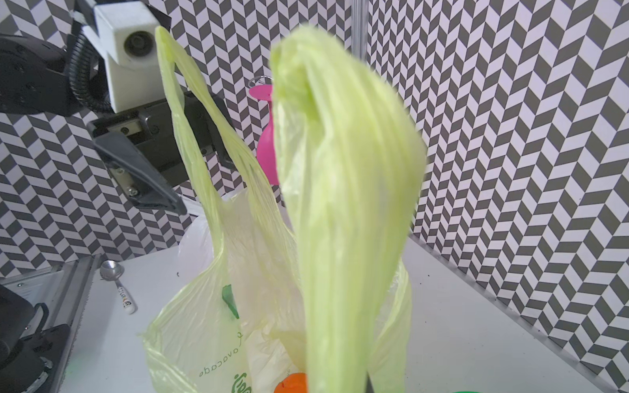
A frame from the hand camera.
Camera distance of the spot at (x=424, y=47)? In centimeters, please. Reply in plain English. The range from the camera to the spot at (x=424, y=47) is 55.1 cm.
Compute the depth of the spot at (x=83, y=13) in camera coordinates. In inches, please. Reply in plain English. The spot at (x=83, y=13) lies at roughly 7.5 in from the camera.
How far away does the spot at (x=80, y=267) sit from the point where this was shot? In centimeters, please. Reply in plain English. The spot at (x=80, y=267) appears at a camera distance of 60.9 cm.
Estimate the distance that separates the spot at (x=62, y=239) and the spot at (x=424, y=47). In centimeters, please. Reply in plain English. The Euclidean distance from the spot at (x=62, y=239) to the spot at (x=424, y=47) measures 89.0 cm.
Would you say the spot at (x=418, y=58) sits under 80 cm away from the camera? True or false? True.
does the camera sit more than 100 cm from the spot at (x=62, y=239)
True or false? False.
